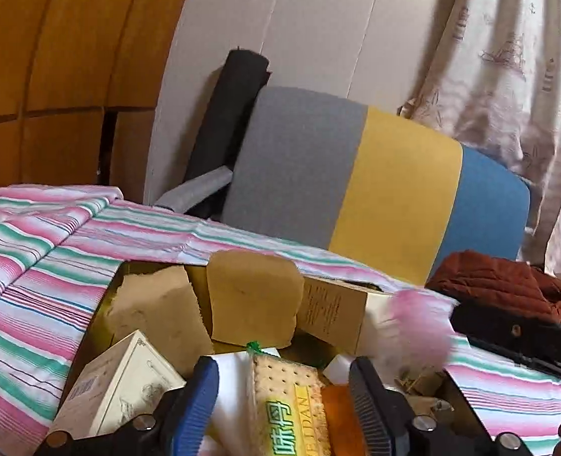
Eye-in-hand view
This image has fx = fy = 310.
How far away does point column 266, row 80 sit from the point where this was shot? Point column 266, row 80 lies at roughly 44.1 inches from the camera.
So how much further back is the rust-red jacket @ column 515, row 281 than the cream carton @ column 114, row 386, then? Relative to the cream carton @ column 114, row 386, the rust-red jacket @ column 515, row 281 is further back by 15.6 inches.
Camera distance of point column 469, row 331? The distance from the camera to point column 469, row 331 comes out to 4.9 inches.
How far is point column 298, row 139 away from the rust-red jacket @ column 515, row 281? The actual distance between point column 298, row 139 and the rust-red jacket @ column 515, row 281 is close to 29.8 inches.
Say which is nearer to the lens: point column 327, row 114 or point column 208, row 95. Looking at point column 327, row 114 and point column 208, row 95, what sits nearer the lens is point column 327, row 114.
